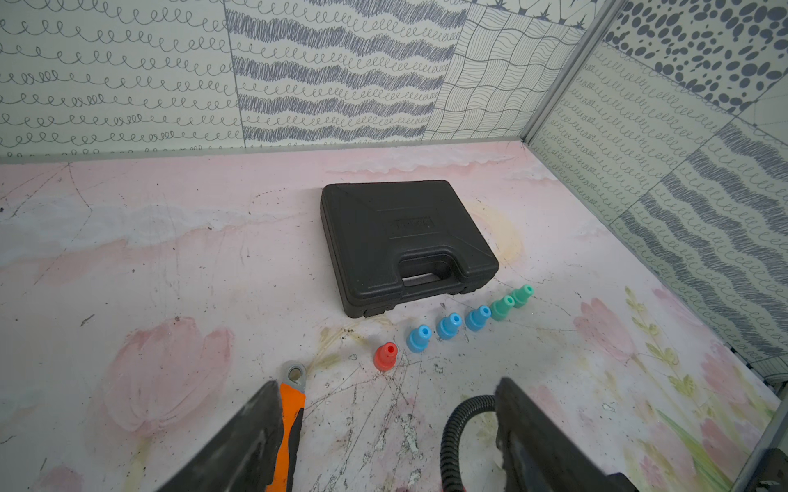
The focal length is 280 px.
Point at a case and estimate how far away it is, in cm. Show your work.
Position in the image: (400, 229)
Endpoints: (395, 182), (423, 298)
Apparent span = sqrt((423 - 395)^2 + (298 - 182)^2) = 119 px
True span: about 18.3 cm
Distance from the camera = focal length * true span / apparent span = 280 * 18.3 / 119 = 43.1 cm
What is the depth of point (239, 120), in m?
0.493
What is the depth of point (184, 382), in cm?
28.3
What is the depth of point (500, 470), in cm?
30.7
